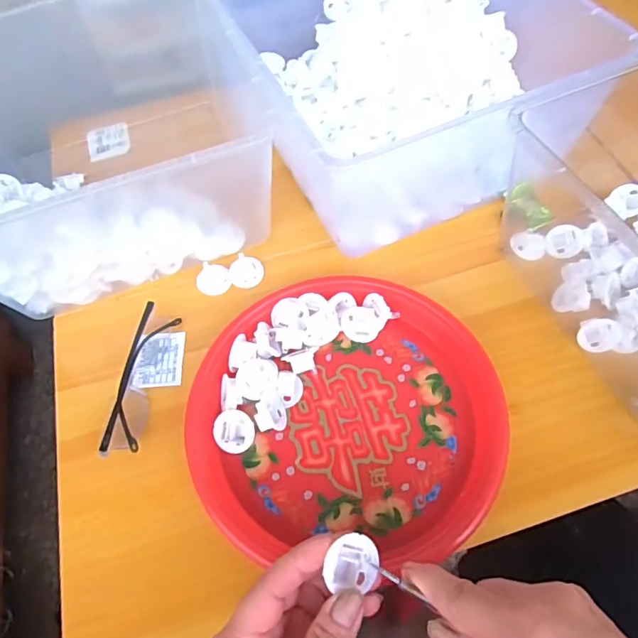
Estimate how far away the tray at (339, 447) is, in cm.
39.0
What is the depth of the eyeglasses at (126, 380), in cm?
41.5
